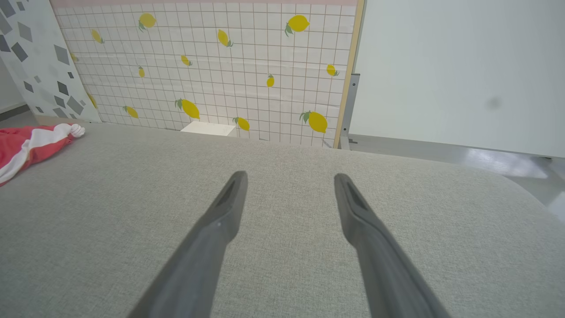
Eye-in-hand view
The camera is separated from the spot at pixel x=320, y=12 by 70.9 centimetres.
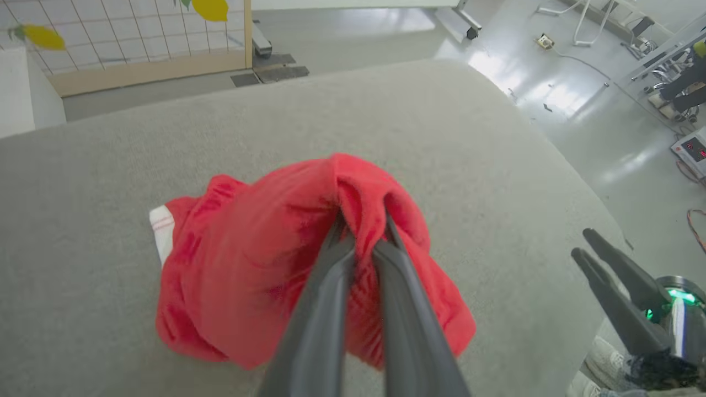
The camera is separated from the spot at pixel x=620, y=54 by 203.4 centimetres.
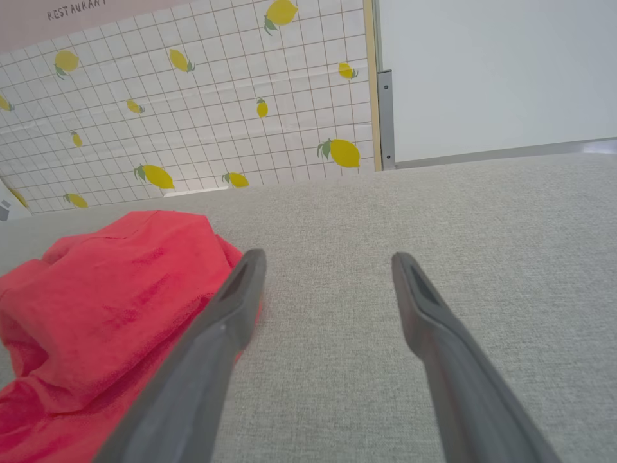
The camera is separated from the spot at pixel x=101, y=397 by 18.1 centimetres.
